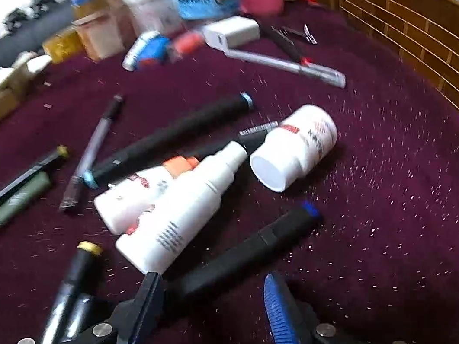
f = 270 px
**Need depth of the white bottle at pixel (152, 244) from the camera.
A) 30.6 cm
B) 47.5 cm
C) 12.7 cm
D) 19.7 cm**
C

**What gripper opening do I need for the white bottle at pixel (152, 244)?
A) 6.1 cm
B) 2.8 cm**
B

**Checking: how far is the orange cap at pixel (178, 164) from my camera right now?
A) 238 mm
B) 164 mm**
B

